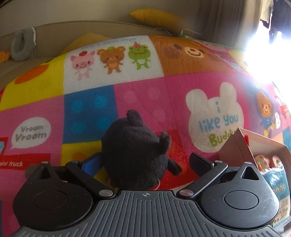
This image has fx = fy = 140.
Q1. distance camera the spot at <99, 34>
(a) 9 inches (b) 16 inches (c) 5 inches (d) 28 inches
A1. d

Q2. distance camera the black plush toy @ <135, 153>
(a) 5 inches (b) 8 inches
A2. a

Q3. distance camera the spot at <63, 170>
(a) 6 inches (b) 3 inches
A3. b

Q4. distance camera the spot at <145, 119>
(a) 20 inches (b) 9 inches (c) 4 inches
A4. b

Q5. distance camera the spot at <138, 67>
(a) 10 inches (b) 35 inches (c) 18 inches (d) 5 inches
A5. a

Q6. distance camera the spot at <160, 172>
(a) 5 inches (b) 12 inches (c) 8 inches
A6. a

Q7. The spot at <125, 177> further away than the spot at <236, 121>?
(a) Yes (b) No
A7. b

